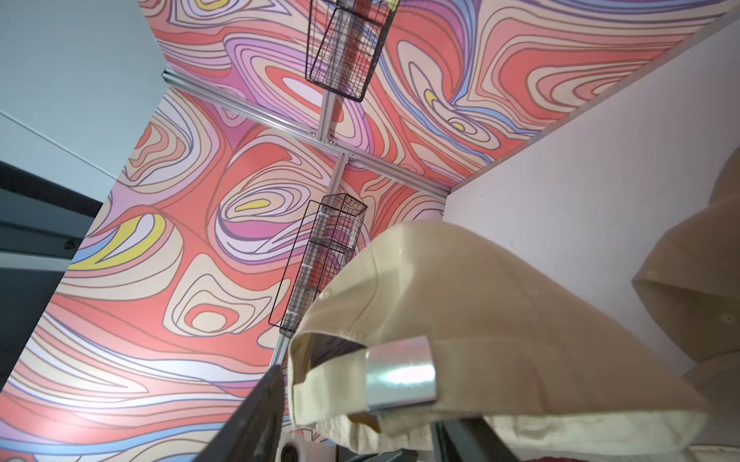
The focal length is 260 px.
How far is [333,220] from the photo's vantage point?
0.804 metres

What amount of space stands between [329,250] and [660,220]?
2.164ft

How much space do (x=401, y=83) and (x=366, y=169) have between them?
32.6 centimetres

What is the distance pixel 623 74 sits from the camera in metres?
0.423

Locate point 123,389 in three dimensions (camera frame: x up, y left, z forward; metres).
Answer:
(-0.360, 0.565, 0.624)

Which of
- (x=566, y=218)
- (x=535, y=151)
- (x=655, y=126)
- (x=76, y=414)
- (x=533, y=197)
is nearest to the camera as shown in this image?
(x=655, y=126)

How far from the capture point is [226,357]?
0.687 metres

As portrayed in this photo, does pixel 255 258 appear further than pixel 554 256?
Yes

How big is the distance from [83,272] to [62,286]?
4.7cm

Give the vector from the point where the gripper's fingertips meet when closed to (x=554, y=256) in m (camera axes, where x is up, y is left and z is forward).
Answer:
(0.010, -0.322, 0.326)

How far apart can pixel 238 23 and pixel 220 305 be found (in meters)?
0.641

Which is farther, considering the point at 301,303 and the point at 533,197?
the point at 301,303

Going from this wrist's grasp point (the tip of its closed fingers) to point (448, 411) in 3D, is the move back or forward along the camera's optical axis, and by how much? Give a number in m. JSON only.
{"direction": "back", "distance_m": 0.023}

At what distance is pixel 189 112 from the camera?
30.59 inches

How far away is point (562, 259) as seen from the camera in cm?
40.6

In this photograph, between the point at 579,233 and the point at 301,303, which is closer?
the point at 579,233

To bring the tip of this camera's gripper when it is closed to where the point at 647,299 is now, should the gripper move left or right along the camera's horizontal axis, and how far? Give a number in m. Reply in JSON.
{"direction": "right", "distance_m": 0.272}

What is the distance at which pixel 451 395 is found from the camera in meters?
0.070

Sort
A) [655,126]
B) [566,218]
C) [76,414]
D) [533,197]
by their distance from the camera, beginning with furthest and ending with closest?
[76,414] → [533,197] → [566,218] → [655,126]

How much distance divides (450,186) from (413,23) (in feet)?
1.684

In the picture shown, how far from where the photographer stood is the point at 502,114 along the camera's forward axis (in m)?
0.566

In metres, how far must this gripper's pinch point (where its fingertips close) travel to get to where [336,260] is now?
0.692

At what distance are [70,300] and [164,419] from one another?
1.162 feet

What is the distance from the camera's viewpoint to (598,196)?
1.263 feet

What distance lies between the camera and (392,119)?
2.267ft

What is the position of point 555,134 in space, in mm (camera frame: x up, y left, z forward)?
(175, -388, 505)

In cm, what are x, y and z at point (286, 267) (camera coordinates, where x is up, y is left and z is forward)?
(-9.8, 20.1, 73.7)
